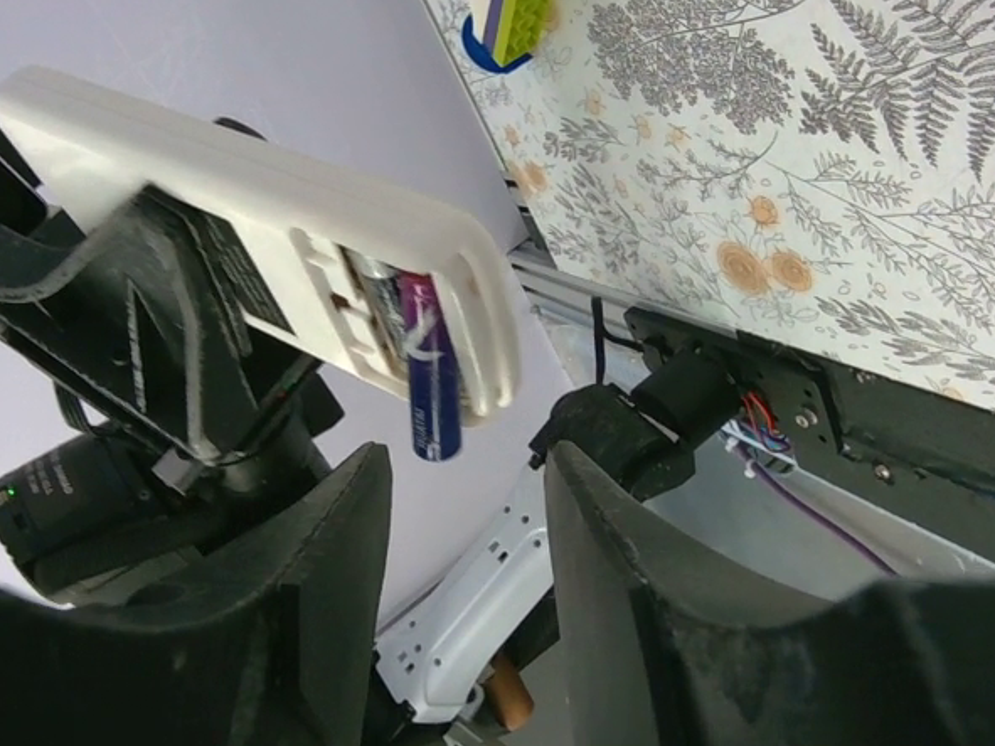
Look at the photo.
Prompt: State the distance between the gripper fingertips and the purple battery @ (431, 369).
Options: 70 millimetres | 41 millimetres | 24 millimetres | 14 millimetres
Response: 24 millimetres

